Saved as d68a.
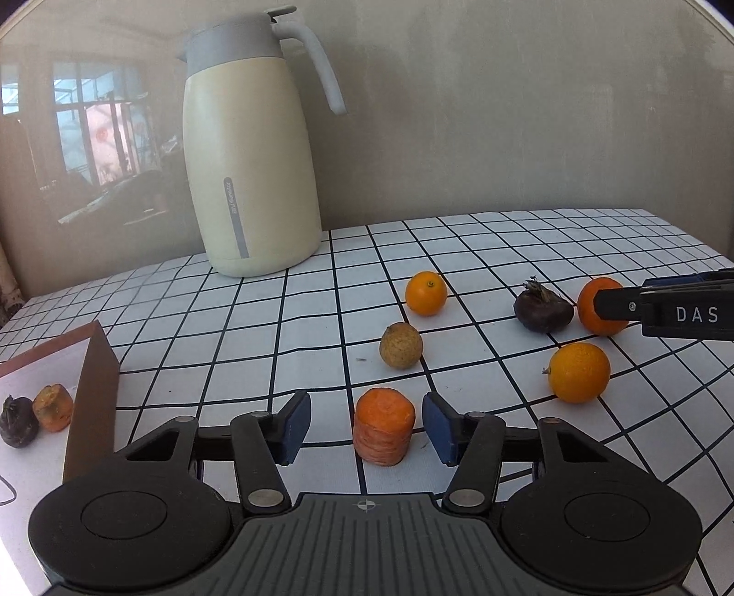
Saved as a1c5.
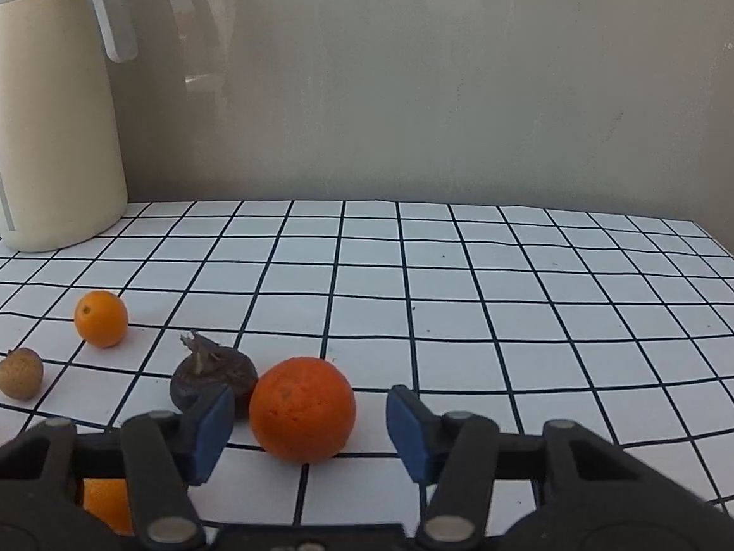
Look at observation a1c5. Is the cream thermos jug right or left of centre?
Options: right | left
left

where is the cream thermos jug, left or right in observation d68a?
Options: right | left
left

